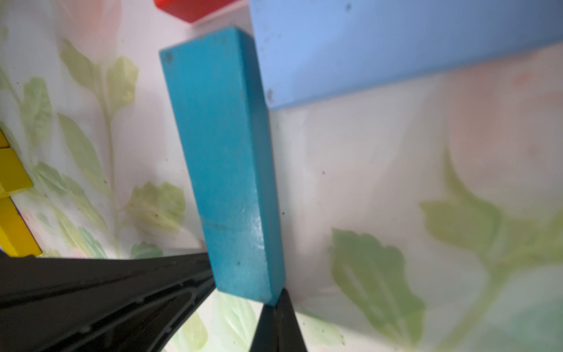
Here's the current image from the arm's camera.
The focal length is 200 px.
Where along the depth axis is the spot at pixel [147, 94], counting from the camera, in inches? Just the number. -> 3.3
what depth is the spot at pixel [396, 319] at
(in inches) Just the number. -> 2.9
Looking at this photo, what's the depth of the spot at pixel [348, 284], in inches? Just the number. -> 3.0
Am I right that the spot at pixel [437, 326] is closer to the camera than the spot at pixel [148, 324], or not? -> yes
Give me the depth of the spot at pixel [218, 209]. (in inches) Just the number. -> 2.9
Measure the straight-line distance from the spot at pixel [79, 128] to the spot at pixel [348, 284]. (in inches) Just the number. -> 6.1
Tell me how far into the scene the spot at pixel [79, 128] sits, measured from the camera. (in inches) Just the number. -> 4.3
